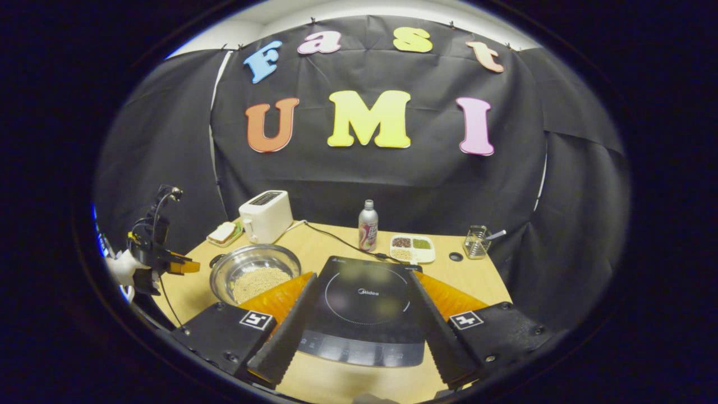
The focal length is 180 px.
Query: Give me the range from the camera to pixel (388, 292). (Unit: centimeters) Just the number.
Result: 37.5
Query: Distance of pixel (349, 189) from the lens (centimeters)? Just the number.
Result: 80.1
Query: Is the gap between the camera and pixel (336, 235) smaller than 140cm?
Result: yes
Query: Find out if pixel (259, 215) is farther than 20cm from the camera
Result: yes
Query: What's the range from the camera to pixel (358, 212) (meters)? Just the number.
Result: 0.838
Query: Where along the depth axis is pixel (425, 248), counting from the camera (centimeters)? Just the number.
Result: 59.6
